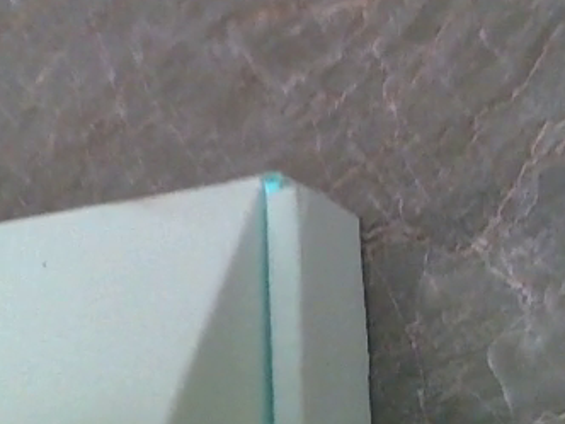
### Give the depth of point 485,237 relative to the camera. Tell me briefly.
Point 485,237 has a depth from the camera of 15.3 centimeters.

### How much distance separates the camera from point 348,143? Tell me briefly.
The range from the camera to point 348,143 is 17.4 centimeters.

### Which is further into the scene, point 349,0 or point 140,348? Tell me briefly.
Comparing point 349,0 with point 140,348, the object at greater depth is point 349,0.

